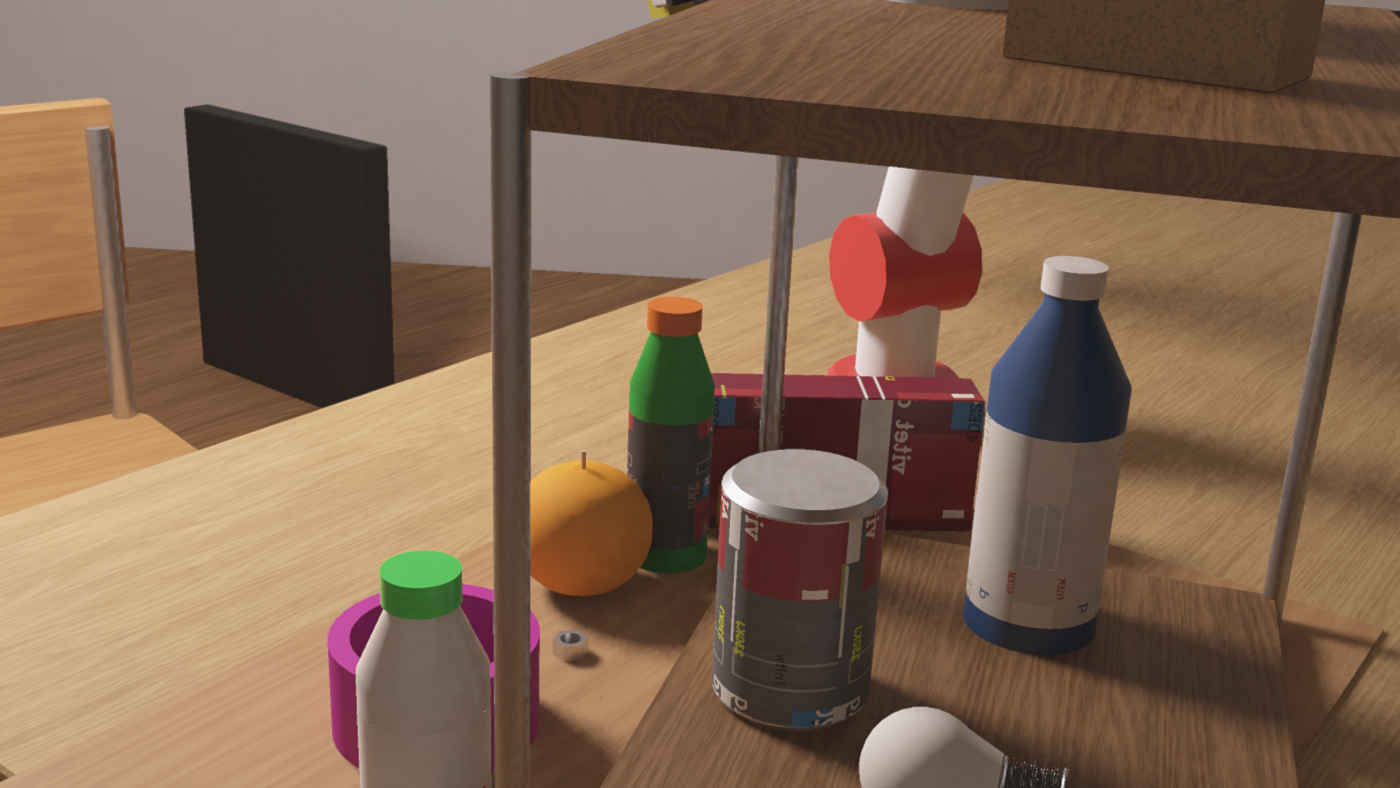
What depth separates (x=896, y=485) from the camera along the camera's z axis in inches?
36.30

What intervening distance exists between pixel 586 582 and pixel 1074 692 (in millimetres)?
253

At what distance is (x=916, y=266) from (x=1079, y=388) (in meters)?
0.32

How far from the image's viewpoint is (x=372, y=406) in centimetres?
109.2

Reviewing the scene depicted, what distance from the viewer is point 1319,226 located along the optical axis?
67.17 inches

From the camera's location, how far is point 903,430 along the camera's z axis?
91.0 cm

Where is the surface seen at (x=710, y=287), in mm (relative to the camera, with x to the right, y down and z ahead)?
(9, -96, 1395)

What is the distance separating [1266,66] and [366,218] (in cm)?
261.4

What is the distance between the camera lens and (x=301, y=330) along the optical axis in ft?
10.38

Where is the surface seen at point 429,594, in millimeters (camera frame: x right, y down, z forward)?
(-98, 72, 558)

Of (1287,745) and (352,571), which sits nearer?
(1287,745)

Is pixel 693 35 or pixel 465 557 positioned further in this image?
pixel 465 557

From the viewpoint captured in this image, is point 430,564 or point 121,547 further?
point 121,547

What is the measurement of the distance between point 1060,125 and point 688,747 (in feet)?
1.20

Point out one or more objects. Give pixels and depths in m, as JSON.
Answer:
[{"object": "bottle", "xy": [423, 682], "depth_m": 0.562}]

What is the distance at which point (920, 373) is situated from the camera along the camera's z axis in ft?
3.53

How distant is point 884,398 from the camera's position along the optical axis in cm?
90.2

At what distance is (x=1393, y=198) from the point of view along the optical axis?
398mm
